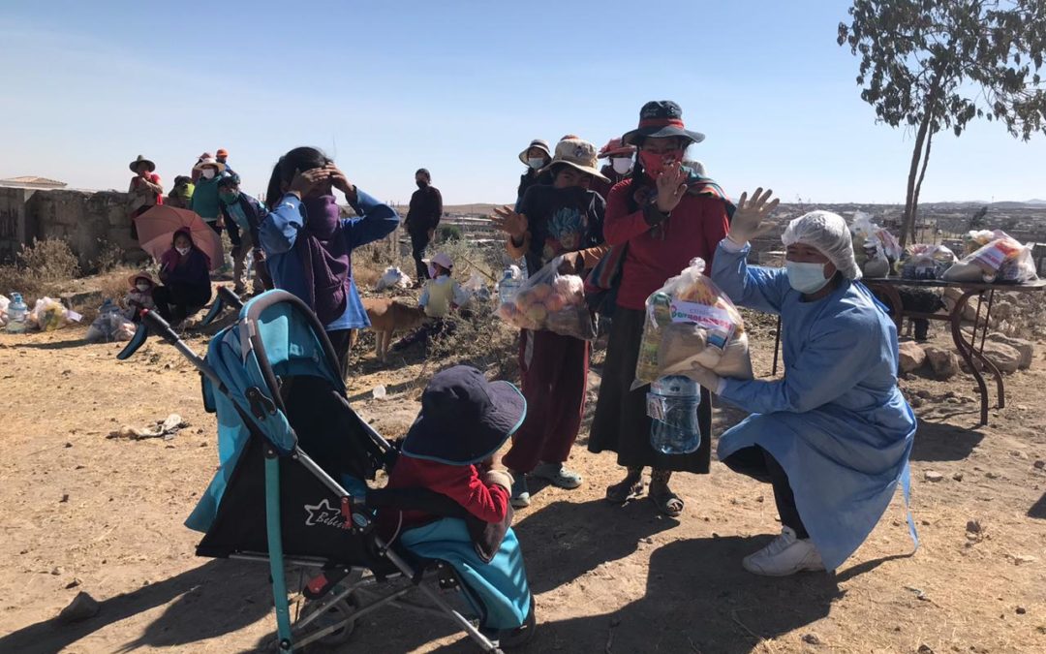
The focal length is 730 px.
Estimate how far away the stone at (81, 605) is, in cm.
300.2
